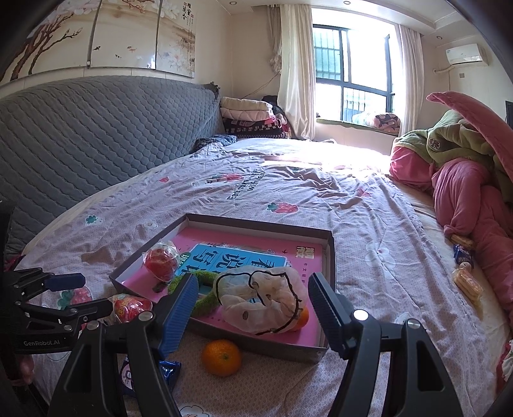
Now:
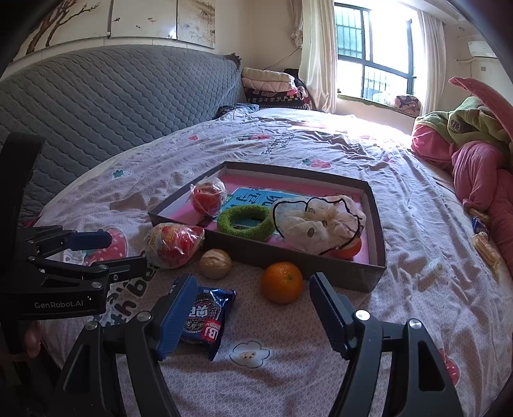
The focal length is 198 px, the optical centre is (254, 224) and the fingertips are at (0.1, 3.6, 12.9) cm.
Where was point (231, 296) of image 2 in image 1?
[176, 367]
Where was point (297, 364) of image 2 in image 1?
out of view
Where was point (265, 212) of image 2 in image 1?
[213, 280]
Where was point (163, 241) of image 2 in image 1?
[116, 315]
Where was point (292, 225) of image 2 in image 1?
[230, 304]
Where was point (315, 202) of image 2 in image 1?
[259, 275]
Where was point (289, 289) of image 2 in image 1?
[225, 367]
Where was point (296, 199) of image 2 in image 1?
[241, 271]
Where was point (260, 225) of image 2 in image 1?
[204, 298]
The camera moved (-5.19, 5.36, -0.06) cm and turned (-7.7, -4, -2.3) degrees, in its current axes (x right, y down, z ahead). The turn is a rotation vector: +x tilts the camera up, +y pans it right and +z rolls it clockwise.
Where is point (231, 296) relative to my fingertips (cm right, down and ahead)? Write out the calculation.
Match in image 1: (176, 367)
Lens distortion: too large to triangulate
Depth by eye: about 17.1 cm
Right of the camera: about -2.1 cm
Down from the camera: about 6.6 cm
Offset = (right, down, depth) - fingertips = (-2.1, 6.6, 17.1) - (0.1, 3.6, 12.9) = (-2.2, 3.0, 4.2) cm
If I closed now, would that point be between the fingertips? no
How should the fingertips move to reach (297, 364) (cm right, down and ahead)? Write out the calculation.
Match in image 1: out of view, so can't triangulate
Depth by eye: about 12.8 cm
Right of the camera: about 3.4 cm
Down from the camera: about 11.4 cm
Offset = (right, down, depth) - fingertips = (3.4, 11.4, 12.8) - (0.1, 3.6, 12.9) = (3.3, 7.8, -0.1) cm
If I closed now, would that point be between the fingertips? no
